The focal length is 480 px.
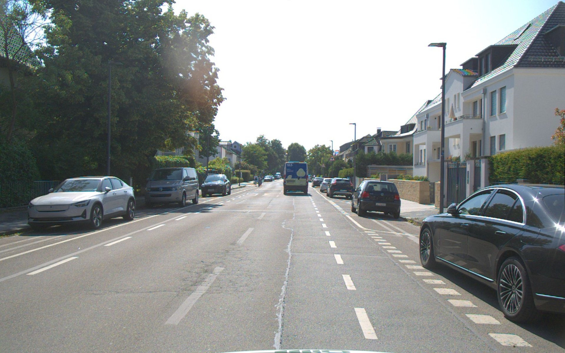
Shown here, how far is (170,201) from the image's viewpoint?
75.4 feet

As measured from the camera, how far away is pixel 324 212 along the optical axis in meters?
20.2

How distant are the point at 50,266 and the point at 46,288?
168cm

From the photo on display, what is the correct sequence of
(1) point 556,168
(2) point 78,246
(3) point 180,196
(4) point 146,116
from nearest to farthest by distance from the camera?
(2) point 78,246 → (1) point 556,168 → (3) point 180,196 → (4) point 146,116

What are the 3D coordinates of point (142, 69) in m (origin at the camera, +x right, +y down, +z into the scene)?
(-8.84, -6.07, 29.12)

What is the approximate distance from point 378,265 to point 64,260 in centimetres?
562

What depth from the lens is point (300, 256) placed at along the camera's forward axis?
9.02 m

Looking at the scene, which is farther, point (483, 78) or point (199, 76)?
point (483, 78)

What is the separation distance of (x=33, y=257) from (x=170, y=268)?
2.99m

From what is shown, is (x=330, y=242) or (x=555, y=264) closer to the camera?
(x=555, y=264)

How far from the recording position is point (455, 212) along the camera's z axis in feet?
24.4

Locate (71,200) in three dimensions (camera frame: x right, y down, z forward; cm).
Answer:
(-594, 70, 1309)

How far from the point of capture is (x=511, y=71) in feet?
96.6

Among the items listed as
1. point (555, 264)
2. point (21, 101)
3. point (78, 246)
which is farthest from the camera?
point (21, 101)

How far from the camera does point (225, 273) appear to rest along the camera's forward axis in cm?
742

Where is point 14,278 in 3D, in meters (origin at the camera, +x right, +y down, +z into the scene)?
(-4.10, 1.50, 7.15)

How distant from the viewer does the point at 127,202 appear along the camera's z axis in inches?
632

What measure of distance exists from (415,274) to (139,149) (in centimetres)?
2104

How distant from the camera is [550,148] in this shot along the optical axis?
48.1 ft

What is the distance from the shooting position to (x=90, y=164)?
93.7 feet

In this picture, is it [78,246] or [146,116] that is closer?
[78,246]

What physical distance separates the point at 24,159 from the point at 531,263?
18563mm

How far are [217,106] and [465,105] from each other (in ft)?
67.1
